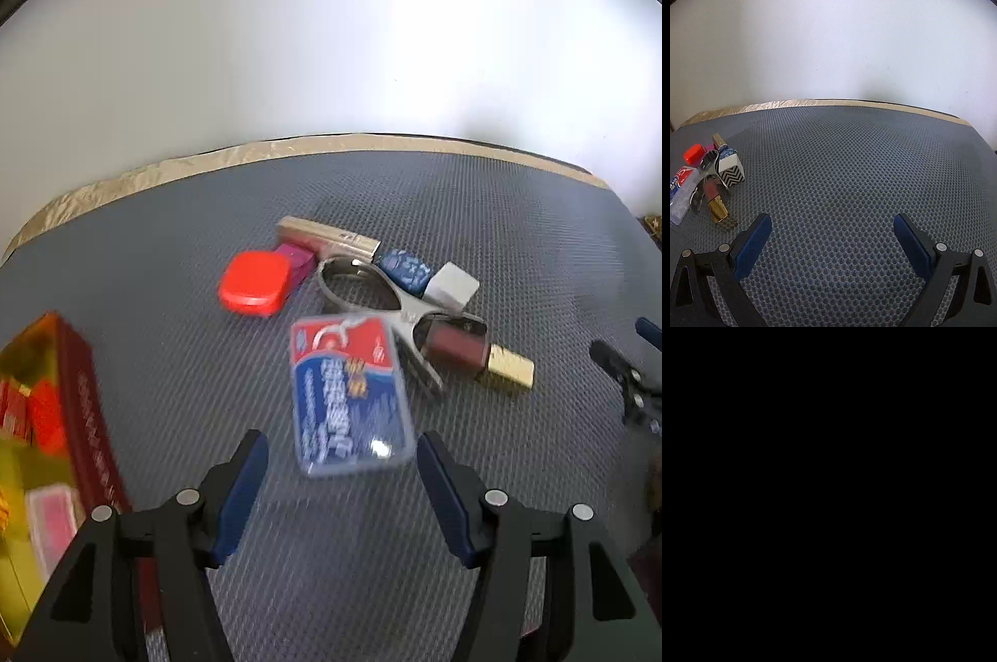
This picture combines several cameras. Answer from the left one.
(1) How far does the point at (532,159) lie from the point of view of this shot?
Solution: 407 mm.
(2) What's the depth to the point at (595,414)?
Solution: 182 mm.
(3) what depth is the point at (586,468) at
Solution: 160 mm.
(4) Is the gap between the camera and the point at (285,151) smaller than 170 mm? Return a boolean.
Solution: False
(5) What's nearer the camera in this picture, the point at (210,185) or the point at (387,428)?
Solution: The point at (387,428).
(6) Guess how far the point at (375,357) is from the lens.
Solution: 184 mm.
